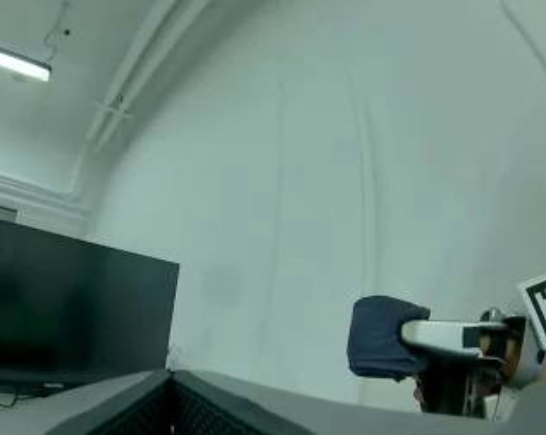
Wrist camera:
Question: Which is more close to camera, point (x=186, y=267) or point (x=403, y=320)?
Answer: point (x=403, y=320)

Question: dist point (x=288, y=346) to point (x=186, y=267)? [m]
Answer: approx 0.65 m

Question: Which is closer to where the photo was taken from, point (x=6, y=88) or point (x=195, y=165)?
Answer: It looks like point (x=195, y=165) is nearer.

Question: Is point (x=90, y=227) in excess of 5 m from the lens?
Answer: nope

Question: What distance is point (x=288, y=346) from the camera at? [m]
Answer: It's roughly 0.68 m from the lens.

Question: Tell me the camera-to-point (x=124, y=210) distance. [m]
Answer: The camera is 2.08 m from point (x=124, y=210).

